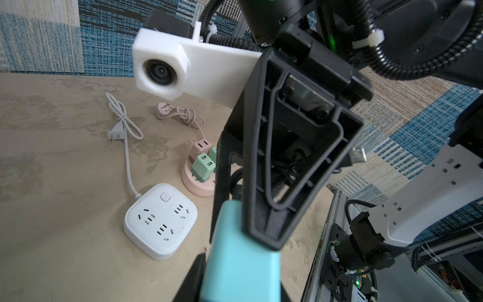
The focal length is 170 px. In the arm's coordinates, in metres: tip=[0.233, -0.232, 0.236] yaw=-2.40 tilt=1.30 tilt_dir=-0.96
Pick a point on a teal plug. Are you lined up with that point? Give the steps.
Teal plug: pixel (203, 166)
Spot straight below the gripper: (230, 243)
Offset right in the picture ≈ 0.020 m, after correcting for the viewing angle (in raw pixels, the point is left of the landing spot)
Offset up in the picture ≈ 0.186 m
Picture right, in the arm's axes = (cos(yaw), sin(yaw)) = (cos(-2.40), sin(-2.40)) = (-0.737, -0.675)
Picture up, in the arm's axes = (-sin(yaw), cos(yaw)) = (0.675, -0.737)
Move = offset right × picture right + offset up × picture up = 0.020 × (-0.737, -0.675) + 0.186 × (0.675, -0.737) = (0.111, -0.151) m
Goal = tip + move = (0.233, -0.232) + (0.111, -0.151) = (0.344, -0.383) m
Length of the move = √(0.111² + (-0.151)²) = 0.187 m
Lined up (within 0.02 m)? 0.187 ≥ 0.02, so no
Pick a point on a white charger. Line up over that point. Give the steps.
White charger: pixel (160, 218)
Spot straight below the gripper: (230, 243)
Offset right in the picture ≈ -0.033 m
Offset up in the picture ≈ 0.091 m
Picture right, in the arm's axes = (cos(yaw), sin(yaw)) = (cos(-2.40), sin(-2.40)) = (-0.737, -0.675)
Picture up, in the arm's axes = (-sin(yaw), cos(yaw)) = (0.675, -0.737)
Move = offset right × picture right + offset up × picture up = -0.033 × (-0.737, -0.675) + 0.091 × (0.675, -0.737) = (0.086, -0.045) m
Goal = tip + move = (0.233, -0.232) + (0.086, -0.045) = (0.319, -0.277) m
Length of the move = √(0.086² + (-0.045)²) = 0.097 m
Already lined up (within 0.02 m)? 0.097 ≥ 0.02, so no
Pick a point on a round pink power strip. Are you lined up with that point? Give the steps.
Round pink power strip: pixel (202, 189)
Spot straight below the gripper: (230, 243)
Offset right in the picture ≈ 0.033 m, after correcting for the viewing angle (in raw pixels, the point is left of the landing spot)
Offset up in the picture ≈ 0.165 m
Picture right, in the arm's axes = (cos(yaw), sin(yaw)) = (cos(-2.40), sin(-2.40)) = (-0.737, -0.675)
Picture up, in the arm's axes = (-sin(yaw), cos(yaw)) = (0.675, -0.737)
Move = offset right × picture right + offset up × picture up = 0.033 × (-0.737, -0.675) + 0.165 × (0.675, -0.737) = (0.087, -0.144) m
Goal = tip + move = (0.233, -0.232) + (0.087, -0.144) = (0.320, -0.376) m
Length of the move = √(0.087² + (-0.144)²) = 0.168 m
Lined up (within 0.02 m)? 0.168 ≥ 0.02, so no
